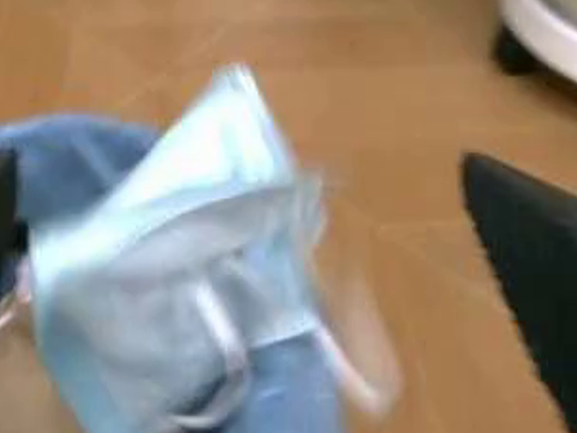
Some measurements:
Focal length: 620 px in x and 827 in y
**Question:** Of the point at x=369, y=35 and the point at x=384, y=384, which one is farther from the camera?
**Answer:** That would be the point at x=369, y=35.

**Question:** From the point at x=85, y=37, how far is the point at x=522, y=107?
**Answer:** 71.1 centimetres

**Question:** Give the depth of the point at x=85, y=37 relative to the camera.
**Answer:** The camera is 104.2 centimetres from the point at x=85, y=37.

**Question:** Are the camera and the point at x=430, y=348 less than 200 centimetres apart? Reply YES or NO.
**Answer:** YES.

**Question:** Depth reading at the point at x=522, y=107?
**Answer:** I'd estimate 98.2 centimetres.

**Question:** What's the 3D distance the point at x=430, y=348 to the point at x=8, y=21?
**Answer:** Close to 84.1 centimetres.

